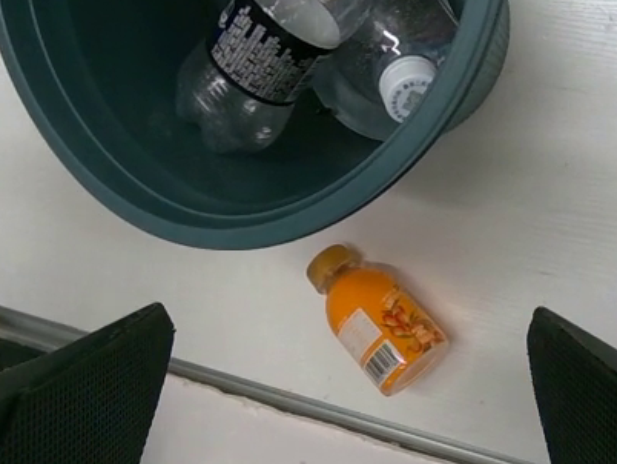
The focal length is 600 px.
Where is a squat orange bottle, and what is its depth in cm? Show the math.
Pixel: (395, 341)
Edges: (322, 252), (421, 373)
Span in pixels = √((421 - 322)² + (373 - 252)²) = 156 px
True span ≈ 12.0 cm
Depth = focal length × true span / span in pixels = 600 × 12.0 / 156 = 46.2 cm
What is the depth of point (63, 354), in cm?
10.7
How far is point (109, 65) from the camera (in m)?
0.305
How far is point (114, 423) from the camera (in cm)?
11.7
